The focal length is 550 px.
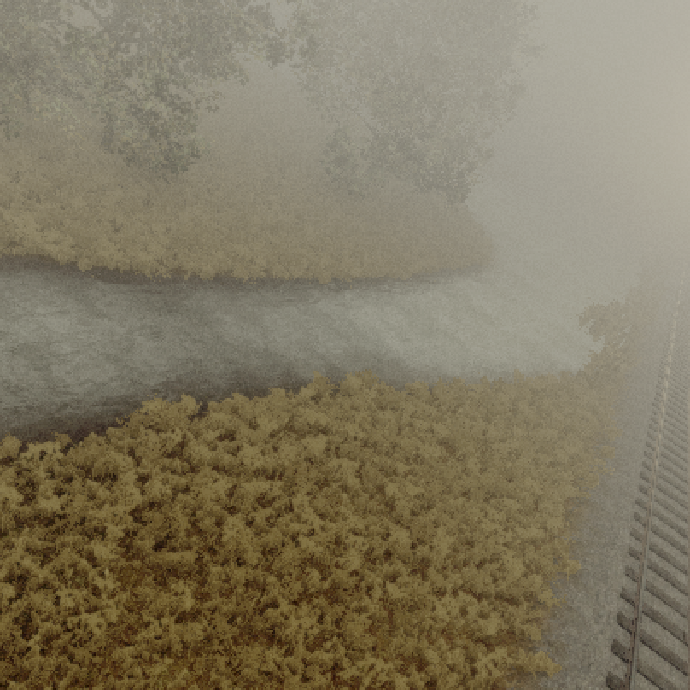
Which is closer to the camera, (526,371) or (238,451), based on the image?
(238,451)

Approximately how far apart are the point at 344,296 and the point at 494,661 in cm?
1564

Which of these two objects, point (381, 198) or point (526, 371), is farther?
point (381, 198)

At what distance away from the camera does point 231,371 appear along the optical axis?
16.5 m

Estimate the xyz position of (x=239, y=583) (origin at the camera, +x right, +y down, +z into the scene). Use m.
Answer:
(-1.95, 4.60, 10.75)

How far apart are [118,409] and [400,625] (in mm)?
8172

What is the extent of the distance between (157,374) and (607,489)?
14.7 m

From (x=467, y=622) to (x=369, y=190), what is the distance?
3127cm

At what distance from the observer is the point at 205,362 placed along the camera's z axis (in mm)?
16489

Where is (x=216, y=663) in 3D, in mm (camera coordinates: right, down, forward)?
(-2028, 5180, 9067)

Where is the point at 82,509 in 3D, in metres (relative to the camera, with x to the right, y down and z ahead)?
(-4.79, 3.10, 10.92)

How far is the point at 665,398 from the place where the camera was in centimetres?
2593

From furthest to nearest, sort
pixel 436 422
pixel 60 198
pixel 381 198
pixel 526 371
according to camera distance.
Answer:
pixel 381 198
pixel 526 371
pixel 60 198
pixel 436 422

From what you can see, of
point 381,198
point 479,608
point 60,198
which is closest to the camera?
point 479,608

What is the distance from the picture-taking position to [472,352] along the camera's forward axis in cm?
2409

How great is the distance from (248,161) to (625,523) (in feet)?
87.1

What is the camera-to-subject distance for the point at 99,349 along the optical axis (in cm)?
1542

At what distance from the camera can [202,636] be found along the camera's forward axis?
9.61 m

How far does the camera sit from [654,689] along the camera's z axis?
1115 cm

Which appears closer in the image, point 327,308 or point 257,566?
point 257,566

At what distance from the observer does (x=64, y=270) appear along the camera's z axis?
1763 centimetres

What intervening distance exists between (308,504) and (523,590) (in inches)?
221
